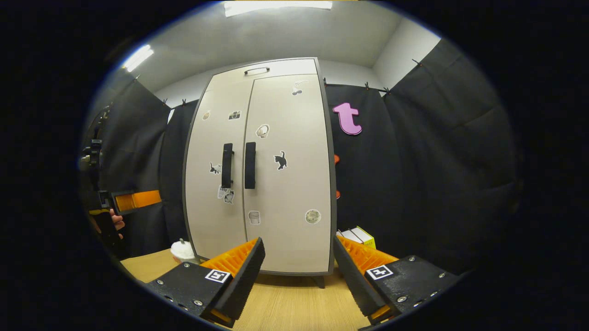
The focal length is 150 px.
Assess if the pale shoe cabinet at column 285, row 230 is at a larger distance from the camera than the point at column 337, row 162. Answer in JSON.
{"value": false}
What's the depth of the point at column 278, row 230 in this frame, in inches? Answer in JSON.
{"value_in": 16.2}
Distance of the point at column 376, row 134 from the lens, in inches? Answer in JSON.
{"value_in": 33.2}
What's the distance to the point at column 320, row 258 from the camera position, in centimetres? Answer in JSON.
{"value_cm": 38.5}
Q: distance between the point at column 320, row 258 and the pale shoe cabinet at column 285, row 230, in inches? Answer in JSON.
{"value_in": 6.2}
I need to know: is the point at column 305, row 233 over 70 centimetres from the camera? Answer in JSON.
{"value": false}
